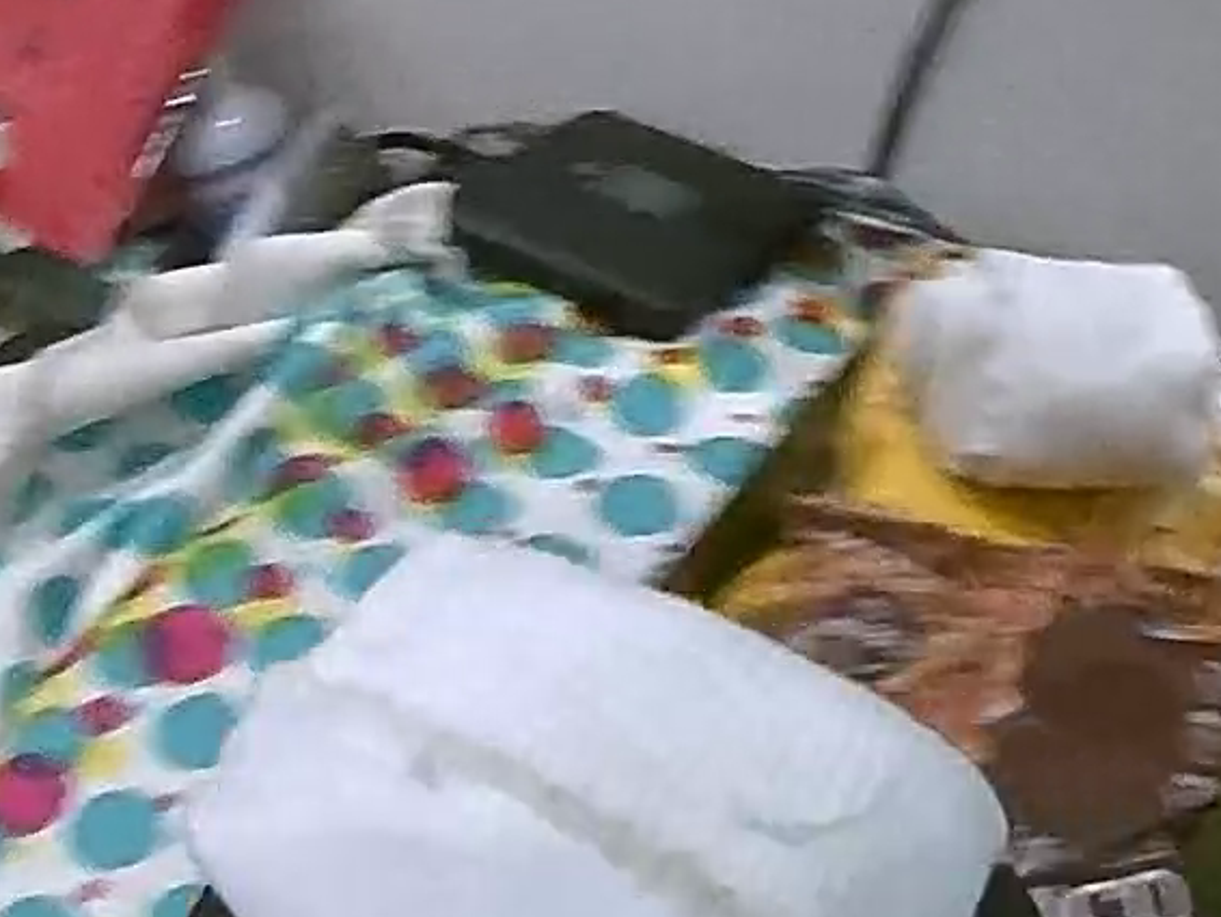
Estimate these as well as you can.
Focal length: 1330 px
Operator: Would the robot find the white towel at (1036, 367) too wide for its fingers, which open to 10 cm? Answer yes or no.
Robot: No
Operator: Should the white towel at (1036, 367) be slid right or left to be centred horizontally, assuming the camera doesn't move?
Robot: left
